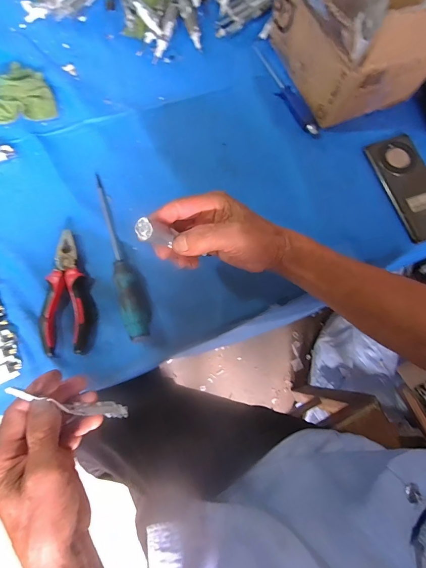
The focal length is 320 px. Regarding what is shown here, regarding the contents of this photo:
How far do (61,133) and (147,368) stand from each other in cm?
36.6

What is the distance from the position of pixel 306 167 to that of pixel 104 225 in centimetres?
30.3

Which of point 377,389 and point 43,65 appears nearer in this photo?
point 43,65

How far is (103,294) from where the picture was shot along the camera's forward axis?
425 millimetres

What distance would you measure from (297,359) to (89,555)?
32.70 inches

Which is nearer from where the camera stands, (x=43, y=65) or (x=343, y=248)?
(x=343, y=248)

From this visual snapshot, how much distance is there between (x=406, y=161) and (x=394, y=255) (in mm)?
139

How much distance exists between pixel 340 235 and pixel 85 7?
0.561 m

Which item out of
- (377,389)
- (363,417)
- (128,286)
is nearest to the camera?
(128,286)

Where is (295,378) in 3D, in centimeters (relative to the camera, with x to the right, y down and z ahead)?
(25.5, 29.1, 100.1)

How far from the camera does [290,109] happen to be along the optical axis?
0.495 m

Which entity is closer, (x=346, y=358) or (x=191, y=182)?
(x=191, y=182)

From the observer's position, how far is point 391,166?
1.537 feet

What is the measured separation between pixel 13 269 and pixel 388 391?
102.7cm

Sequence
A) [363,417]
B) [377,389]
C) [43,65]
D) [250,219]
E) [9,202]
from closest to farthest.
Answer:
1. [250,219]
2. [9,202]
3. [43,65]
4. [363,417]
5. [377,389]

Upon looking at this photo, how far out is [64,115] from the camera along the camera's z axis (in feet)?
1.600

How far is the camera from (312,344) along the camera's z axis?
1027 millimetres

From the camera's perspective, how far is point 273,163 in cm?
47.7

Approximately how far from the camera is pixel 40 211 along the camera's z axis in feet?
1.463

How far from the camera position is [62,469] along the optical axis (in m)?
0.259

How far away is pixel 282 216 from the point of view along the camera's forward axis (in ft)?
1.521

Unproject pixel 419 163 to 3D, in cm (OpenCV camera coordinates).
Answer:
(30.0, -17.5, 47.0)

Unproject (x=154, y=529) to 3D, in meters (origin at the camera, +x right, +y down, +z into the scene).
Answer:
(-0.076, 0.320, 0.422)
